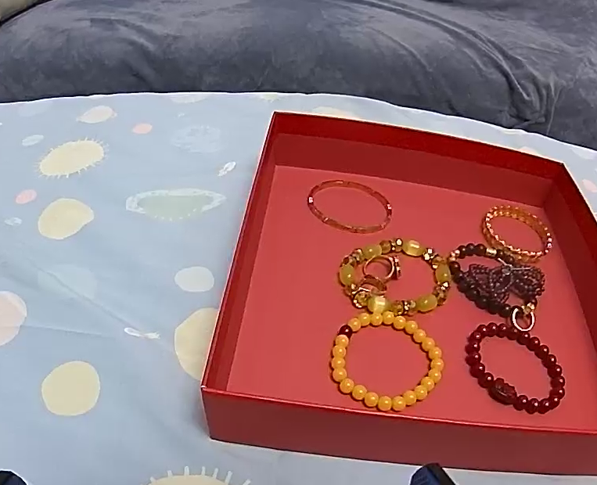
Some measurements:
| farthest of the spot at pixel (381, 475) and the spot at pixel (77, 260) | The spot at pixel (77, 260). |
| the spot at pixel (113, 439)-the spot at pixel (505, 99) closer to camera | The spot at pixel (113, 439). |
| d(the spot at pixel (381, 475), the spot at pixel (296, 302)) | 11.3 cm. |
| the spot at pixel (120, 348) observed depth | 24.8 cm. |
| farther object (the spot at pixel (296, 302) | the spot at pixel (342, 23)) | The spot at pixel (342, 23). |
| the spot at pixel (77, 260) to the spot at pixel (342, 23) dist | 76.6 cm. |
